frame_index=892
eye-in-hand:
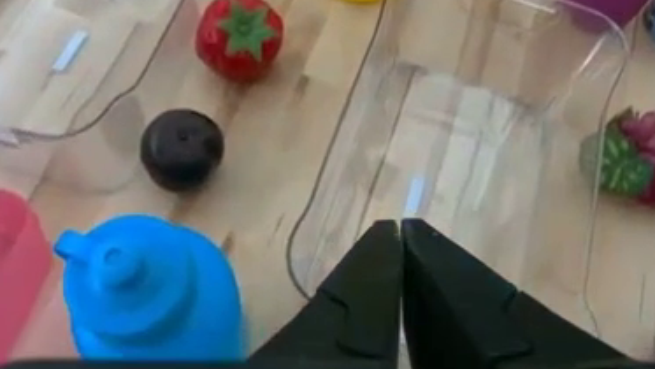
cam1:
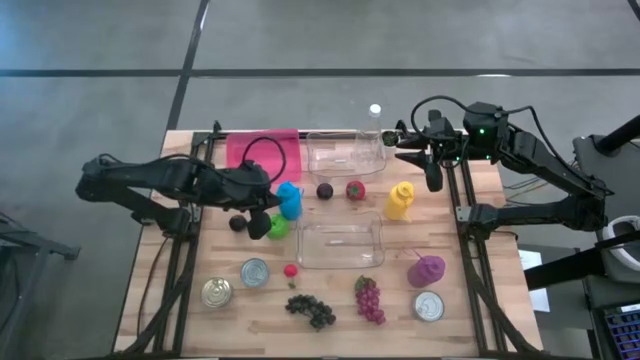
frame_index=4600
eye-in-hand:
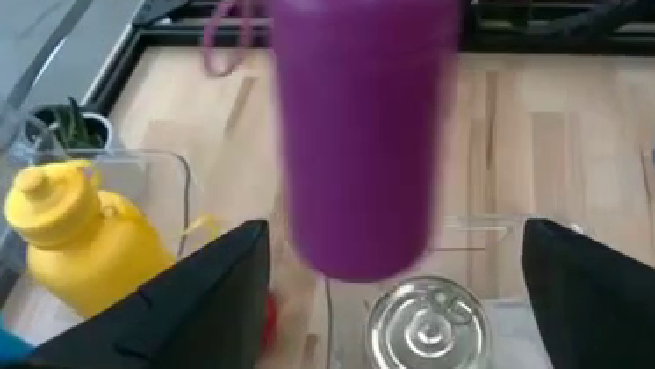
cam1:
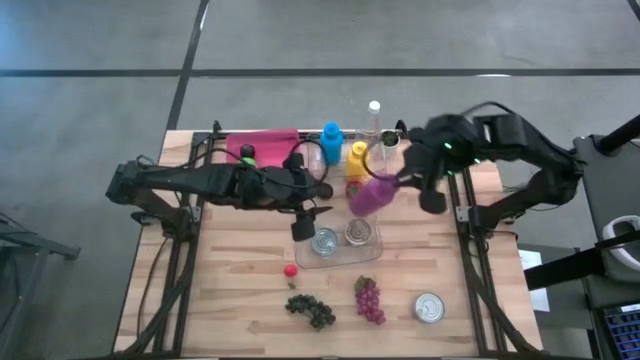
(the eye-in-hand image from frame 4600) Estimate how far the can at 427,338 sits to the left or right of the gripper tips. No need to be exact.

Right 4 cm

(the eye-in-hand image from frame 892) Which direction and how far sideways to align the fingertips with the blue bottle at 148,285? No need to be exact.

Left 8 cm

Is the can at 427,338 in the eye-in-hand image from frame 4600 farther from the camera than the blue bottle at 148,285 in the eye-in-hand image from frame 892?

Yes

